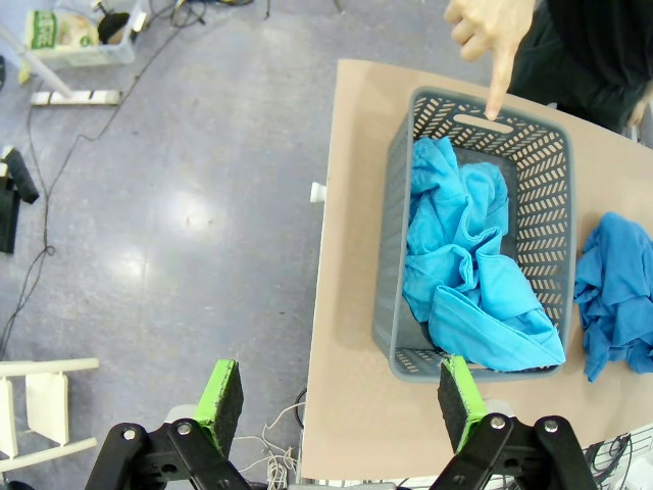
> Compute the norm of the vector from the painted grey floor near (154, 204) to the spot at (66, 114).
0.66 meters.
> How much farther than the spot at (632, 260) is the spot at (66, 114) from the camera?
0.85 meters.
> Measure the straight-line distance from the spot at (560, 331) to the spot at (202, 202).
1.21 meters.
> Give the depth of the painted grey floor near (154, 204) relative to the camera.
1.28 meters.
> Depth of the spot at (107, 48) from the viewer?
1.17 meters.
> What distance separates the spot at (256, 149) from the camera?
1.33 meters.
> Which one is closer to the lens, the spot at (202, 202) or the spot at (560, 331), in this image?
The spot at (560, 331).
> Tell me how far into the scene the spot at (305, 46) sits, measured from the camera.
1.38 meters.
